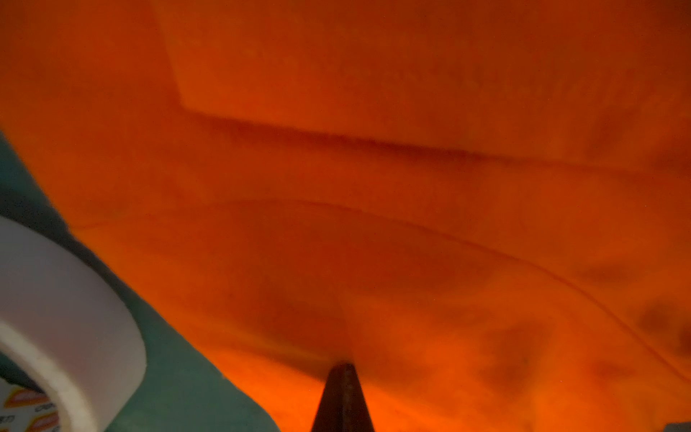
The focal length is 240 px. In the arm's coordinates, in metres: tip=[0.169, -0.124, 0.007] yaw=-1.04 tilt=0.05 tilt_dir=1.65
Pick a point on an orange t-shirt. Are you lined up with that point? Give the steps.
Orange t-shirt: pixel (394, 186)
Where the gripper would land: (341, 359)
Gap right in the image ≈ 0.013 m
Gap up in the image ≈ 0.066 m
Image right, in the arm's axes = (cos(yaw), sin(yaw)) = (cos(-1.04), sin(-1.04)) = (0.506, -0.862)
Image up, in the arm's axes = (-sin(yaw), cos(yaw)) = (0.862, 0.506)
Move = gap right · image right + gap up · image up = 0.013 · (0.506, -0.862) + 0.066 · (0.862, 0.506) = (0.063, 0.022) m
Goal = tip + move = (0.169, -0.124) + (0.063, 0.022) = (0.232, -0.102) m
Distance to move = √(0.063² + 0.022²) = 0.067 m
Lined up (within 0.02 m)? 0.067 ≥ 0.02, so no
